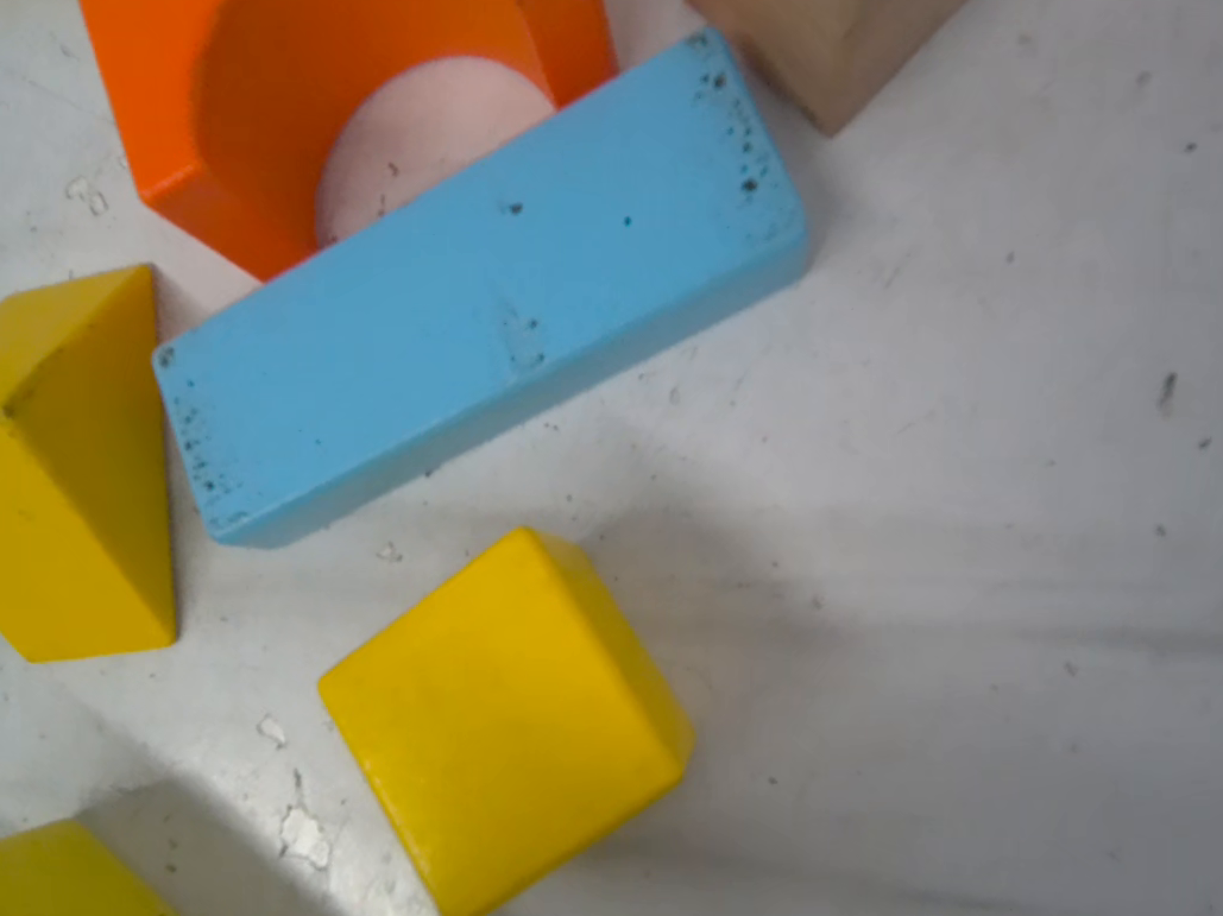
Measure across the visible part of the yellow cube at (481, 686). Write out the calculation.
Actual size: about 3.0 cm
Edge pixels: (423, 599), (588, 847)
Apparent size = sqrt((588 - 423)^2 + (847 - 599)^2) = 298 px
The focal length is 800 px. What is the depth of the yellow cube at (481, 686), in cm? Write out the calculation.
Distance = focal length * actual size / apparent size = 800 * 3.0 / 298 = 8.1 cm
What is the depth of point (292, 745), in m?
0.121
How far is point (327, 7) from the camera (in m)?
0.105
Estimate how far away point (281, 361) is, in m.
0.108
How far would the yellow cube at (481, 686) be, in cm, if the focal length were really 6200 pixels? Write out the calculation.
Distance = focal length * actual size / apparent size = 6200 * 3.0 / 298 = 62.4 cm
